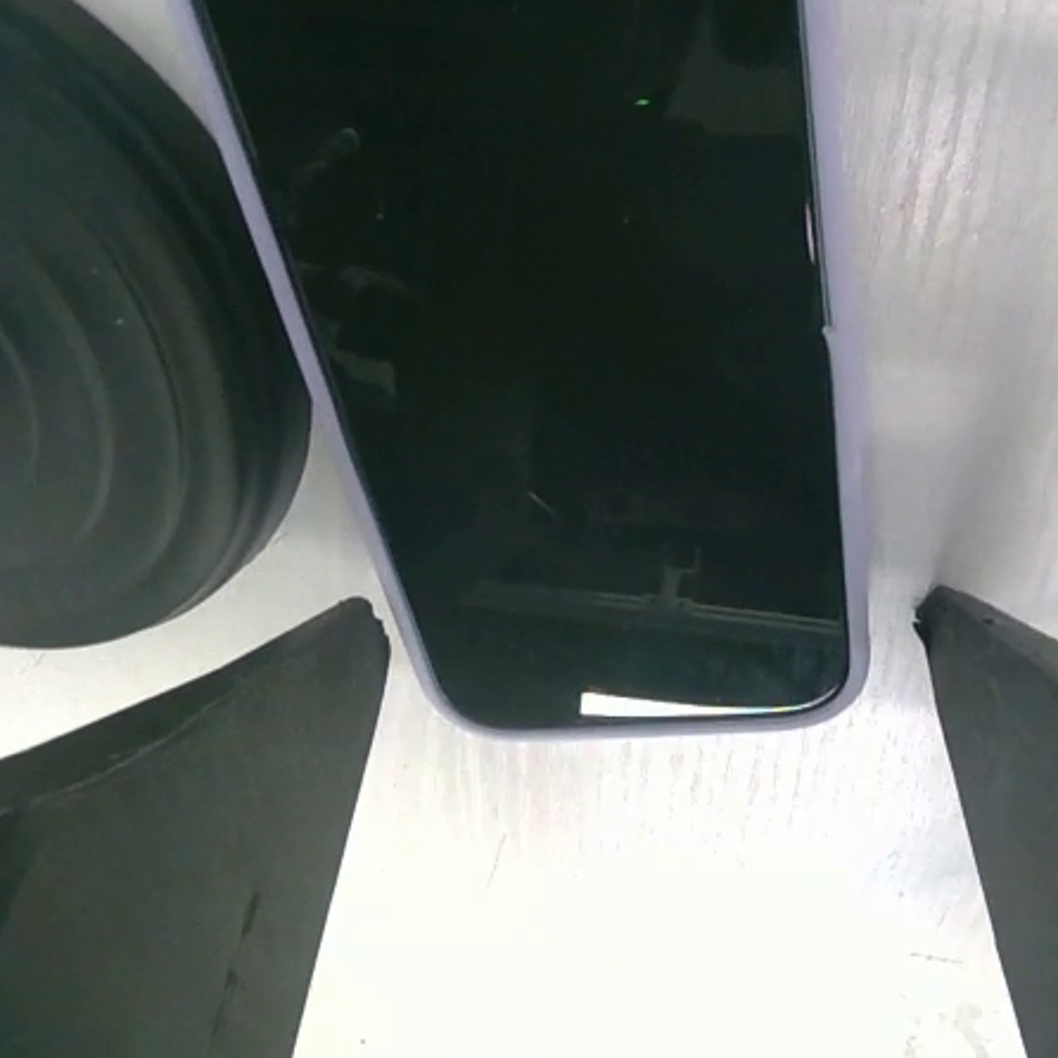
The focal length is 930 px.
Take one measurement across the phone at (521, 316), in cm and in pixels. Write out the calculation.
Real size: about 7.5 cm
Endpoints: (292, 337), (838, 289)
Size in the image = sqrt((838 - 292)^2 + (337 - 289)^2) = 548 px
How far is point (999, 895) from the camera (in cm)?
11.9
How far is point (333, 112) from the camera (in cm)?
11.3
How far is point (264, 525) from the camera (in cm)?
15.0
